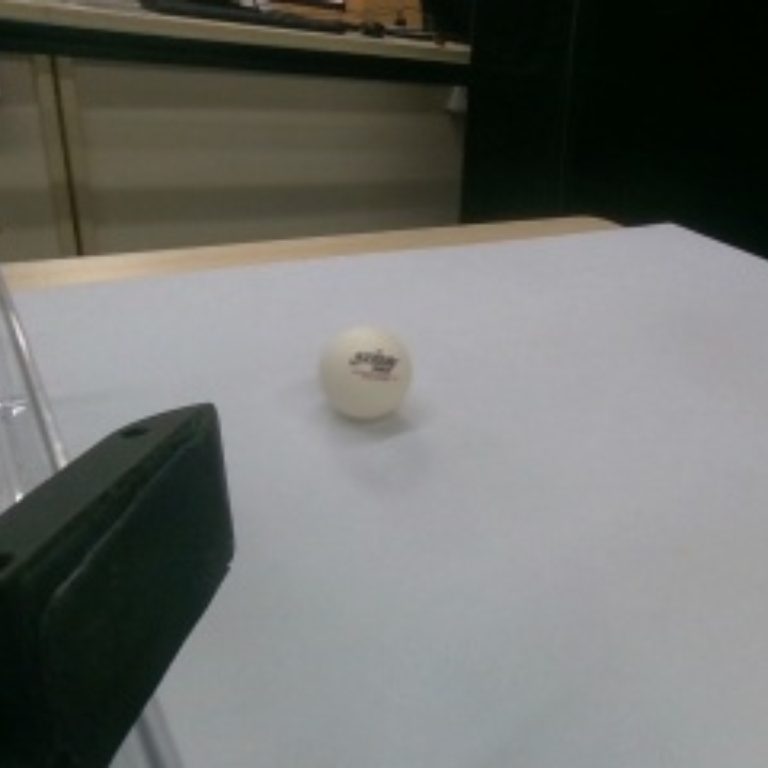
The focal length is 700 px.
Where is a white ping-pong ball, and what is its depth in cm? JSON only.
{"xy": [363, 360], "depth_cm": 28.2}
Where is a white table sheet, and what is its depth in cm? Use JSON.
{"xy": [568, 574], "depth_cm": 23.8}
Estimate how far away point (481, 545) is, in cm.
24.4
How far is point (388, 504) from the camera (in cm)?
25.8
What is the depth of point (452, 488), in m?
0.27
